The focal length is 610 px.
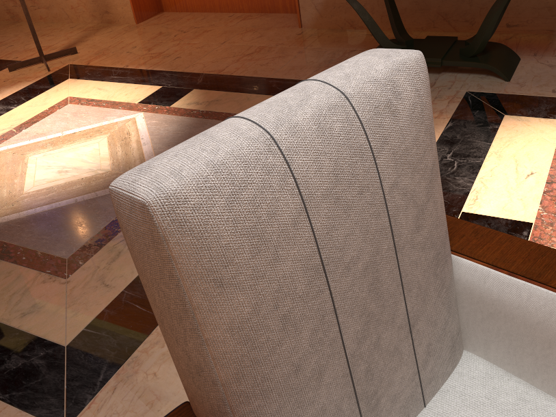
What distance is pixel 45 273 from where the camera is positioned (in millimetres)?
2242

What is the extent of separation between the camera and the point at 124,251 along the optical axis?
2.28 m

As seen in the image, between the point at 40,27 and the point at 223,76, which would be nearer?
the point at 223,76

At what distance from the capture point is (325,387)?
2.99ft

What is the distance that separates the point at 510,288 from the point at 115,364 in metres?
1.21

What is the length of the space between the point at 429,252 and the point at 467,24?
3057mm

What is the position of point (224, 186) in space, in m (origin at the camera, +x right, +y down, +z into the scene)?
(-0.07, -0.03, 0.74)

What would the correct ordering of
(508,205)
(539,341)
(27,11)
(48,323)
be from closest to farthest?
(539,341) < (48,323) < (508,205) < (27,11)

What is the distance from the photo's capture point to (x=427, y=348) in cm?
107

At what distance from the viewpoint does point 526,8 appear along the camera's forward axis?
3463 millimetres

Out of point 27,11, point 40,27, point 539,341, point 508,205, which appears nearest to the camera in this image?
point 539,341

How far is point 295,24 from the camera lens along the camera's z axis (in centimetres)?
434

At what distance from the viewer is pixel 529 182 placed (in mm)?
2273

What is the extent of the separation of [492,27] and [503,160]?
85cm

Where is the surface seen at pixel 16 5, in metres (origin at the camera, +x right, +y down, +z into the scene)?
(-2.40, -1.87, 5.51)

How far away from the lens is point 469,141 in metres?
2.59

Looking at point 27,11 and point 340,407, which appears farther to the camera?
point 27,11

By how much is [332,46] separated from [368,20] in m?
0.66

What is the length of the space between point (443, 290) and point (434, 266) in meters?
0.07

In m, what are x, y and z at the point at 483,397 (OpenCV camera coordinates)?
(0.37, 0.34, 1.09)

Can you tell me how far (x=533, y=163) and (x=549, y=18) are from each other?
1.51 metres

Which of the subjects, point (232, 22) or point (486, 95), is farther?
point (232, 22)

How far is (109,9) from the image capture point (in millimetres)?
5005
